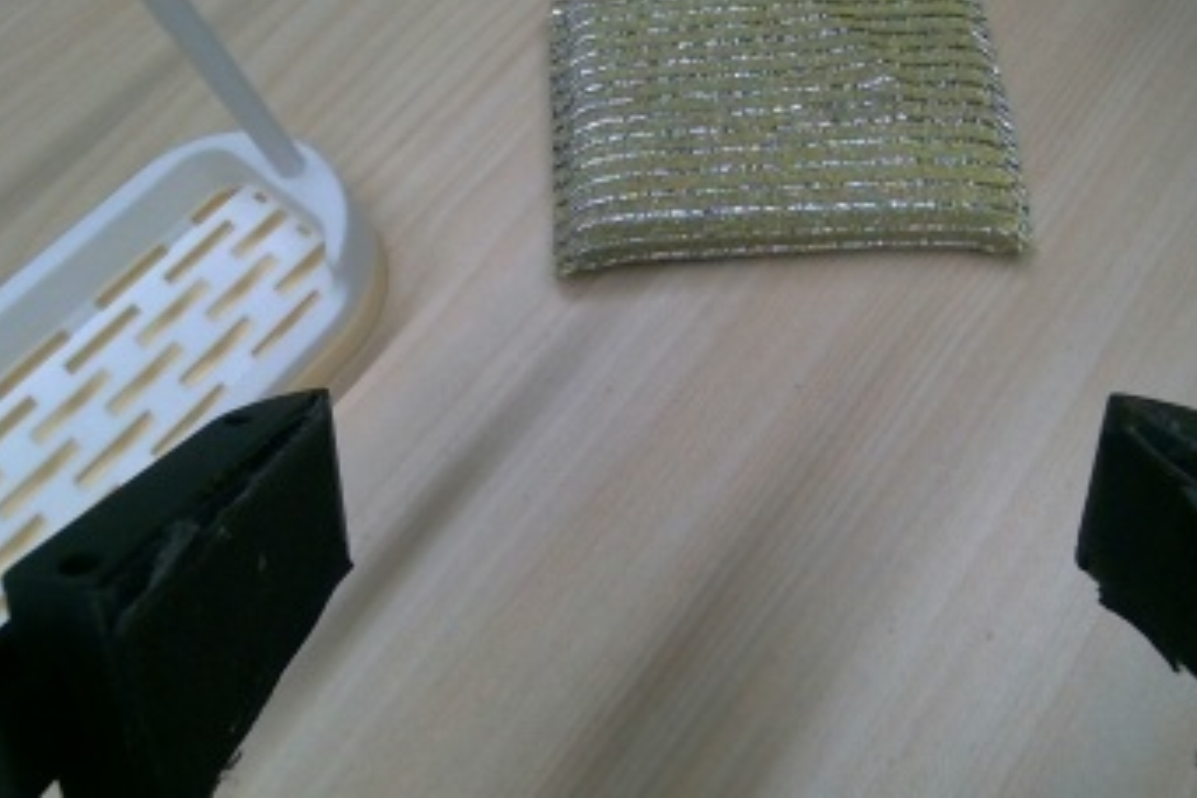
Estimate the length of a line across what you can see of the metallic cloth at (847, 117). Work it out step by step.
True span ≈ 12.5 cm
Opposite edges: (554, 133), (1005, 109)
Apparent span = √((1005 − 554)² + (133 − 109)²) = 452 px
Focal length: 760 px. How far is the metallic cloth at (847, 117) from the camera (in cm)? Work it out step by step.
Distance from the camera = focal length × true span ÷ apparent span = 760 × 12.5 ÷ 452 = 21.0 cm
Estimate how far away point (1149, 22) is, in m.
0.228
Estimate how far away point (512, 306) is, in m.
0.201
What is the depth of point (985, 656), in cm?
16.7
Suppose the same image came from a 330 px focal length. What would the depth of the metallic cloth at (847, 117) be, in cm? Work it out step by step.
Distance from the camera = focal length × true span ÷ apparent span = 330 × 12.5 ÷ 452 = 9.1 cm
